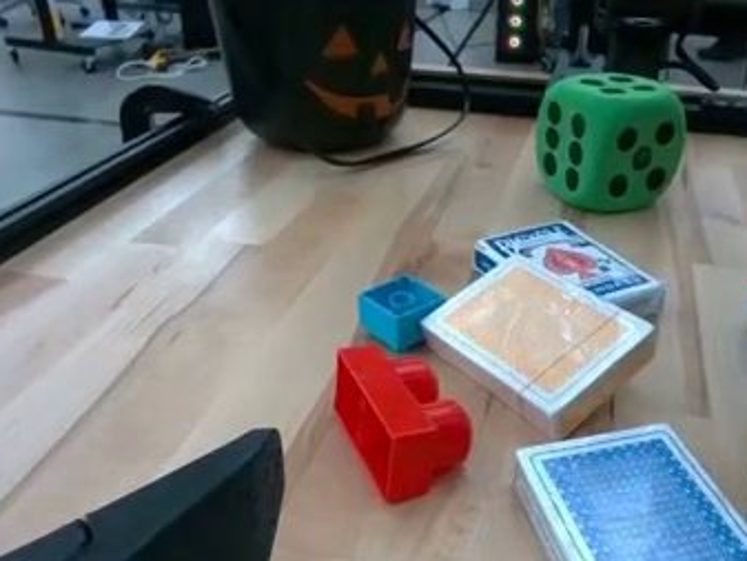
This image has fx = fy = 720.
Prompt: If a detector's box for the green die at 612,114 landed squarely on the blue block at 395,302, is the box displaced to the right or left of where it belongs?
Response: Left

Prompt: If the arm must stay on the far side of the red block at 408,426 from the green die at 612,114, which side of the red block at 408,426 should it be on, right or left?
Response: Left

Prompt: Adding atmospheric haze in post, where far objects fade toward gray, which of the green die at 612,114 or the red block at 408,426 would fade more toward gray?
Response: The green die

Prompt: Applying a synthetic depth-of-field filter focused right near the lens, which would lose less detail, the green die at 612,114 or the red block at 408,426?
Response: The red block

